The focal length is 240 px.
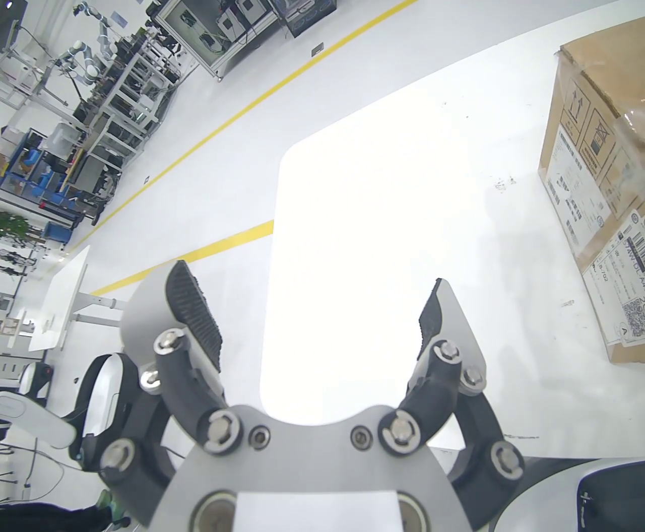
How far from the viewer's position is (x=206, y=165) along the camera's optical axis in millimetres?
2259

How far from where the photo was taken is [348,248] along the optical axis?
1.337ft

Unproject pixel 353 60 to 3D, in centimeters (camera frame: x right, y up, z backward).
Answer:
(26.6, 140.9, -156.7)

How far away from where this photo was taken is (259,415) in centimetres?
6.2

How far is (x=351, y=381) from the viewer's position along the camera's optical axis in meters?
0.34

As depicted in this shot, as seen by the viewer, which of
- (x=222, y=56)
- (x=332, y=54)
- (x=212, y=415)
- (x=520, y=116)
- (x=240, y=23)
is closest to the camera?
(x=212, y=415)

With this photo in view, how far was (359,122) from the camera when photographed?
491 millimetres

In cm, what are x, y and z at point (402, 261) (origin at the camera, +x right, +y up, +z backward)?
(12.9, 1.0, -35.1)

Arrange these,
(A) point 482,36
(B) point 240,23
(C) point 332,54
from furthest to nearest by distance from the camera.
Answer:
(B) point 240,23
(C) point 332,54
(A) point 482,36

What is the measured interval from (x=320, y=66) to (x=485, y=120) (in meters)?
1.93

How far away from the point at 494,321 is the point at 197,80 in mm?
4692

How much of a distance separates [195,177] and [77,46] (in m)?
3.25

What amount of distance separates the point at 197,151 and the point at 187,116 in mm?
1113

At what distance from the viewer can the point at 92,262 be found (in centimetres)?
341.6

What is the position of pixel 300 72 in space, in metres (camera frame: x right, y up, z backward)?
(-0.115, 1.586, -1.888)

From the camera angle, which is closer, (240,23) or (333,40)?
(333,40)

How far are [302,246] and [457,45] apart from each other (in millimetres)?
1513

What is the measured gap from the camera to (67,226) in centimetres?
449.1

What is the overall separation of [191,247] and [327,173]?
68.67 inches

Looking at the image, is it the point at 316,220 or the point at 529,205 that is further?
the point at 316,220

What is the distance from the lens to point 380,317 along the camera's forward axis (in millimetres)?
343

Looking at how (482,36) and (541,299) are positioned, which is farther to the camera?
(482,36)

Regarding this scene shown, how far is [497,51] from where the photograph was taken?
1.203 feet
